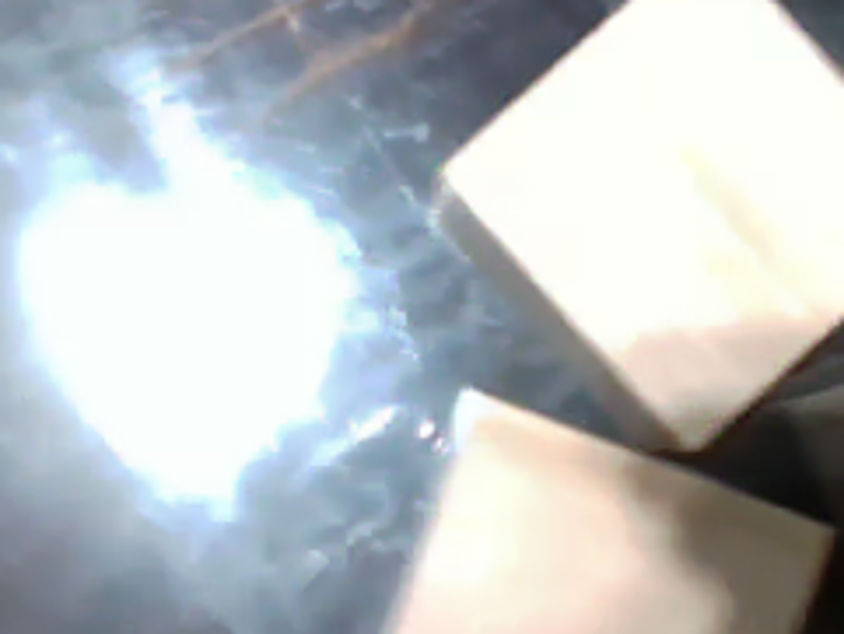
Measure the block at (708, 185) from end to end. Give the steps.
Real span ~ 6.1 cm
Endpoints: (552, 323), (839, 71)
Apparent span = sqrt((839 - 552)**2 + (323 - 71)**2) = 382 px
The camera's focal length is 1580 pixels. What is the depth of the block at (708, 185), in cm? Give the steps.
Depth = focal length * real span / apparent span = 1580 * 6.1 / 382 = 25.2 cm
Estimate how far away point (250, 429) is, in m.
0.307
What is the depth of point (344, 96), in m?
0.306
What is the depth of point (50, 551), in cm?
30.5
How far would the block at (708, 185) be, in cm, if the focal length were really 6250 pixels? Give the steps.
Depth = focal length * real span / apparent span = 6250 * 6.1 / 382 = 99.8 cm
